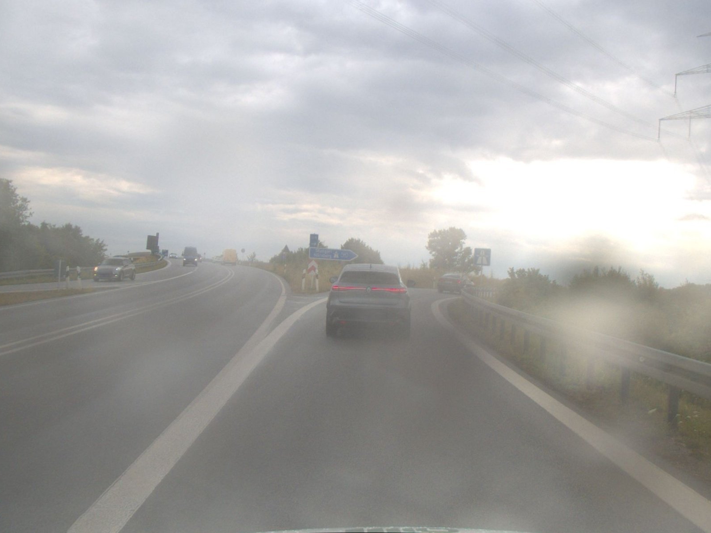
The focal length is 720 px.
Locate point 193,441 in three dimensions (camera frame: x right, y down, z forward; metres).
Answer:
(-1.37, 1.41, 6.09)

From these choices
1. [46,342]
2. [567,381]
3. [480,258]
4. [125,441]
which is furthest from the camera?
[480,258]

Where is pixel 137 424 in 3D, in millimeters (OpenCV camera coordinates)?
(-2000, 1382, 6615)

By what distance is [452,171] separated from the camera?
35973 millimetres

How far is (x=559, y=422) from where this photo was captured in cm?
713

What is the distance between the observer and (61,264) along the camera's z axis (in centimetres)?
3001

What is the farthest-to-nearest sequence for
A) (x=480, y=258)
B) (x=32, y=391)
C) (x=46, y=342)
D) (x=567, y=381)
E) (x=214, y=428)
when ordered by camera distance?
(x=480, y=258), (x=46, y=342), (x=567, y=381), (x=32, y=391), (x=214, y=428)

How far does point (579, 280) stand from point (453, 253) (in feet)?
112

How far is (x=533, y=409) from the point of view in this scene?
7.76 meters

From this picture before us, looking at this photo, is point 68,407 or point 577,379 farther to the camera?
point 577,379

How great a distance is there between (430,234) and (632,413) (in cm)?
2854

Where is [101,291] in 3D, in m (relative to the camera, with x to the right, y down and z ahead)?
(-11.15, 1.05, 31.67)

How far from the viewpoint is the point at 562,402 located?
27.1 feet

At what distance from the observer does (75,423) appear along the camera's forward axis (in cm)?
656

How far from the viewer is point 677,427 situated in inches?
284

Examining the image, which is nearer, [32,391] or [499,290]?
[32,391]

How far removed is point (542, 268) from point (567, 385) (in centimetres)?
2675

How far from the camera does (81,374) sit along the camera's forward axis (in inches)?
373

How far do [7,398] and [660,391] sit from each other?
26.4 ft

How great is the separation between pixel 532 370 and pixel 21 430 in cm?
740

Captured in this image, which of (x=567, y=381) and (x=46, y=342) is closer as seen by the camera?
(x=567, y=381)

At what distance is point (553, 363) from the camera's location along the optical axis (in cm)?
1198

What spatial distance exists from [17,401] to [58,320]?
10.1m
